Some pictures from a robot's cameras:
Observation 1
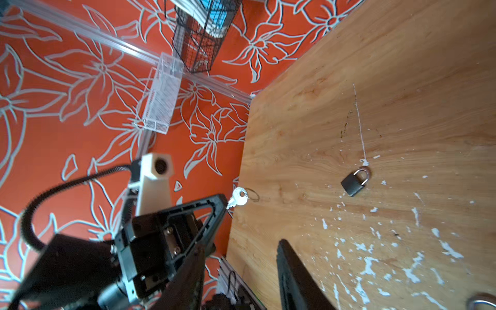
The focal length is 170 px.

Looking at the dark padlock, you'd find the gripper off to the left in this shot.
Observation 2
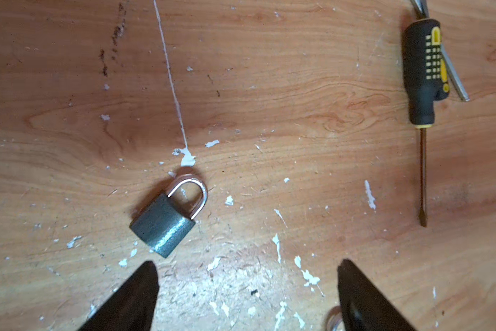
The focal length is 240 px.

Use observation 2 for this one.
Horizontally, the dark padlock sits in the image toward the left.
